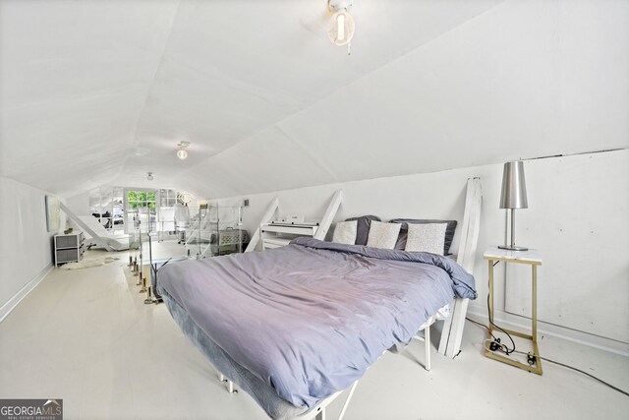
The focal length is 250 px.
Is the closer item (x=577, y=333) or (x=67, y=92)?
(x=67, y=92)

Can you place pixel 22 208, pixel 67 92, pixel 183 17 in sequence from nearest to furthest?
pixel 183 17 < pixel 67 92 < pixel 22 208

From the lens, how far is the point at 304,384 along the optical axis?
0.82m

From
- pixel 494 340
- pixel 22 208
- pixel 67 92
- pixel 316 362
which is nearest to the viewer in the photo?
pixel 316 362

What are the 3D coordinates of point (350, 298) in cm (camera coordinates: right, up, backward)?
(20, -48, -136)

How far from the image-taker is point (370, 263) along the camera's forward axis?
2211mm

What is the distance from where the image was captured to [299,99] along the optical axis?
2457 mm

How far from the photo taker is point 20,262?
10.4 ft

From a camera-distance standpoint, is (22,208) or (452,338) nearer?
(452,338)

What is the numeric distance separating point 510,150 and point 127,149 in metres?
5.10

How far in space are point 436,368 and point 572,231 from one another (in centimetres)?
159

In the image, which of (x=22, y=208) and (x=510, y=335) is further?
(x=22, y=208)

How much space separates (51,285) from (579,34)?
20.2 feet

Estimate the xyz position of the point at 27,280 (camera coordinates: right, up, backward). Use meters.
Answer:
(-3.89, -0.96, -3.37)

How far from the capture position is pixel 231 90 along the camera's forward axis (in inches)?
87.4

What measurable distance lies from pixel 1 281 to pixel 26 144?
1.60 m

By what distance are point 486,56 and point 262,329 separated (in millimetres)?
2150

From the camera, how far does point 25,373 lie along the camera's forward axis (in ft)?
5.62

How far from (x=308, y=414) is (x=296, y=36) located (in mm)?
1994

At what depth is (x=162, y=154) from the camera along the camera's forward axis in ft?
15.0

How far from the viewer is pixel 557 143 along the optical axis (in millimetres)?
2010

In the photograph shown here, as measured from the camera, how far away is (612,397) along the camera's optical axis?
146cm

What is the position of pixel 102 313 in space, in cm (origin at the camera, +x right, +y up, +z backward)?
(-229, -112, -269)
